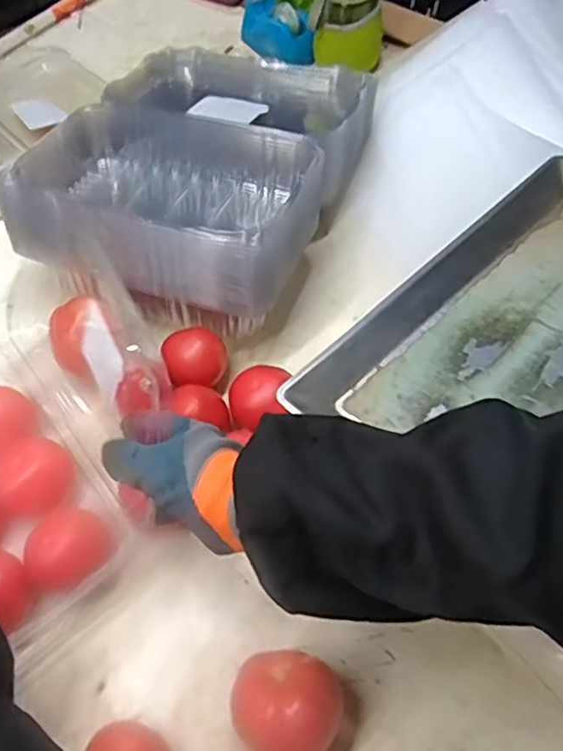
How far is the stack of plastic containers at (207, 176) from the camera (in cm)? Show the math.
Endpoints: (0, 181), (349, 181)
Actual size ≈ 37.9 cm
Apparent size = 349 - 0 = 349 px
Focal length ≈ 640 px
Distance from the camera = focal length × actual size / apparent size = 640 × 37.9 / 349 = 69.5 cm
